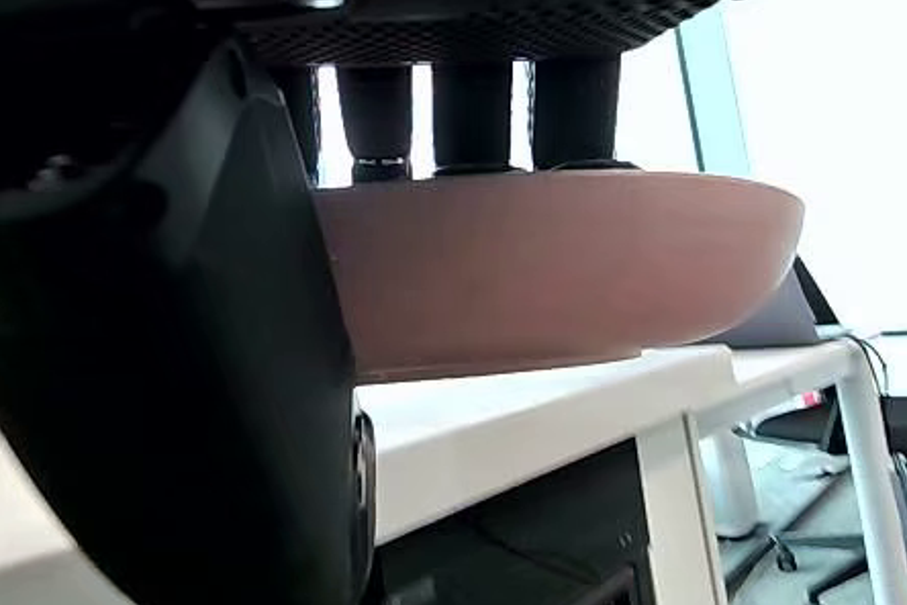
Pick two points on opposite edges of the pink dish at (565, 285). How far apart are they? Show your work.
True size ≈ 2.8 cm
Edge pixels: (557, 171), (572, 365)
Apparent size = √((572 − 557)² + (365 − 171)²) = 195 px
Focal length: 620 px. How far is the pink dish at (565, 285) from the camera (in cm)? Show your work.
Distance from the camera = focal length × true size / apparent size = 620 × 2.8 / 195 = 8.9 cm
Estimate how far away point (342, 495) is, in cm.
7.3
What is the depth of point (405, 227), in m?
0.079
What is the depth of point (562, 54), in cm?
9.7
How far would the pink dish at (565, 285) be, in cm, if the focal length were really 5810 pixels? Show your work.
Distance from the camera = focal length × true size / apparent size = 5810 × 2.8 / 195 = 83.4 cm
